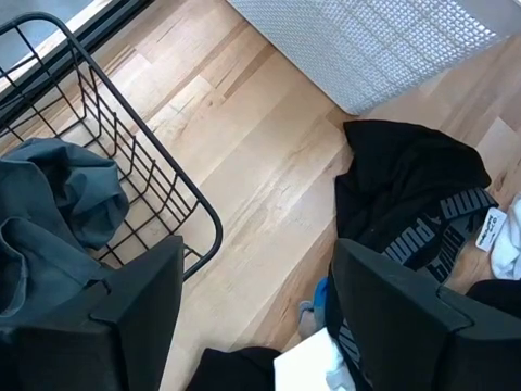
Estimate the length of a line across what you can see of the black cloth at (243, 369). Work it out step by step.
Physical size ≈ 7.3 cm
Edges: (197, 369), (274, 369)
Size in pixels = 274 - 197 = 77 px
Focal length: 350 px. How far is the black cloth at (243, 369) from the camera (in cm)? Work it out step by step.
Distance = focal length * physical size / size in pixels = 350 * 7.3 / 77 = 33.2 cm
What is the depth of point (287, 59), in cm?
42.2
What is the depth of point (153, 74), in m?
0.39
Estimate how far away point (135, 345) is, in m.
0.07
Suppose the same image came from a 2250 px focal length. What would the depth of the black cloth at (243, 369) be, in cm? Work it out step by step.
Distance = focal length * physical size / size in pixels = 2250 * 7.3 / 77 = 213.3 cm
